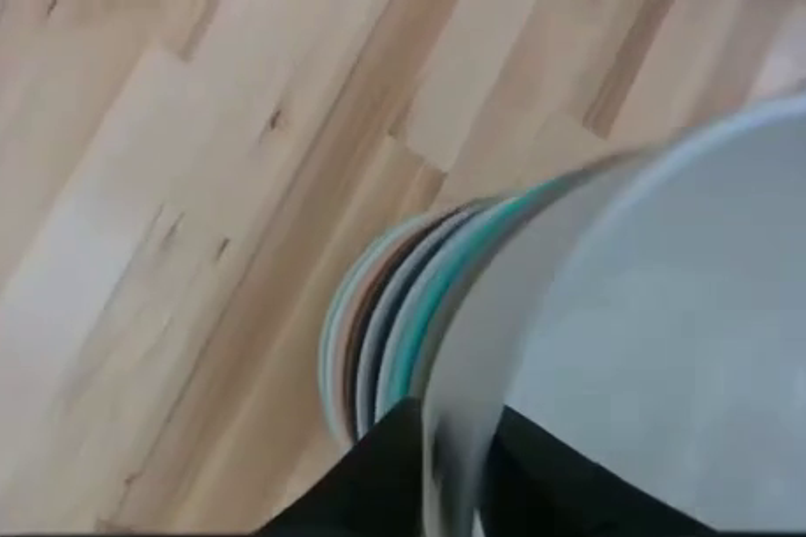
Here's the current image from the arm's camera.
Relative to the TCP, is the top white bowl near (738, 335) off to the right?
Yes.
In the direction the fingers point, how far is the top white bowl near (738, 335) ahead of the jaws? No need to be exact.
Around 5cm.
